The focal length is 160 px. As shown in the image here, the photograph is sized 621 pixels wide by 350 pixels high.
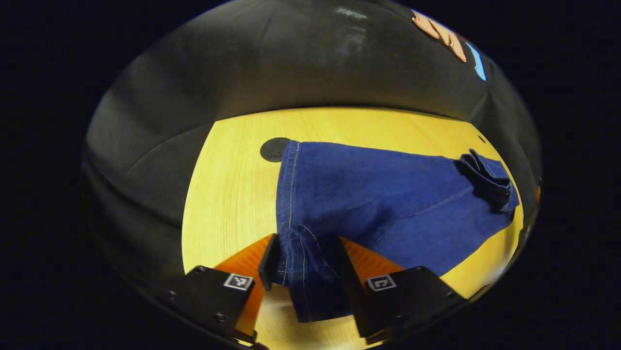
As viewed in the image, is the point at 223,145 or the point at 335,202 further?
the point at 223,145

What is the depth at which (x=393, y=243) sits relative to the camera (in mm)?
132

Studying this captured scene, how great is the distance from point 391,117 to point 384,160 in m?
0.18

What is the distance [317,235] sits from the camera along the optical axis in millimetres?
138

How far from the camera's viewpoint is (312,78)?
22.4cm

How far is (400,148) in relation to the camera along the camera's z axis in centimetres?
23.5

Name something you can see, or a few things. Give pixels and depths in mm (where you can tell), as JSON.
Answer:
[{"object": "yellow table", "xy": [228, 194], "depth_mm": 173}, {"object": "jeans", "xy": [388, 199], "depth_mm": 161}, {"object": "cuffs", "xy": [302, 262], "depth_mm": 119}, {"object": "bunched waist", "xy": [488, 180]}]

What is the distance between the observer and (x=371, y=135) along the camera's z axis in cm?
25.1

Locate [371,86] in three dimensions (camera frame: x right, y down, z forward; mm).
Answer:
(130, -217, 254)

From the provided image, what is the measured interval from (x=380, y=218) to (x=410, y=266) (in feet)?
0.24

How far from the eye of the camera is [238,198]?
17.1 centimetres

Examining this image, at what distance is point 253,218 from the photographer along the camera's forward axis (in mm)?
156

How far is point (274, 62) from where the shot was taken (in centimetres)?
17.8

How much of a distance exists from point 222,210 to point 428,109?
0.58m

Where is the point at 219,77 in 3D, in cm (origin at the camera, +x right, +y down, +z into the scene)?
(-14.9, -18.9, 17.1)

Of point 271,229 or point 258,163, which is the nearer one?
point 271,229

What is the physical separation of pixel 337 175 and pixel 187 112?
0.996 ft

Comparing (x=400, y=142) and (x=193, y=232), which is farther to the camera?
(x=400, y=142)
